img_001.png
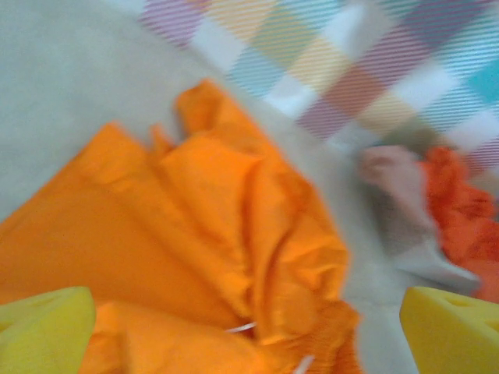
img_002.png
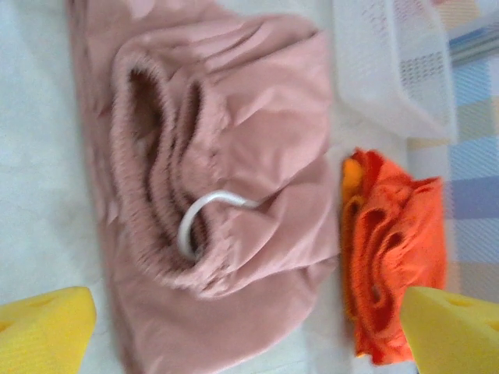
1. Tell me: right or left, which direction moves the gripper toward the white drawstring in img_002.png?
Left.
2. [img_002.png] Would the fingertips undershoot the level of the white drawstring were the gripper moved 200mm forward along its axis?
No.
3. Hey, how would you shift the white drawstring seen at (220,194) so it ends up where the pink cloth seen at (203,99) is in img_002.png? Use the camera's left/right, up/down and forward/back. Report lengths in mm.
12mm to the left / 67mm up / 0mm forward.
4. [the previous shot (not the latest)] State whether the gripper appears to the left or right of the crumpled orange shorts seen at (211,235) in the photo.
Right.
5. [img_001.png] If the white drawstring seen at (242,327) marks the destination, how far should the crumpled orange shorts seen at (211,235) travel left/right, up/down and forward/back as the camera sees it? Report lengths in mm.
36mm to the right / 100mm down / 11mm back.
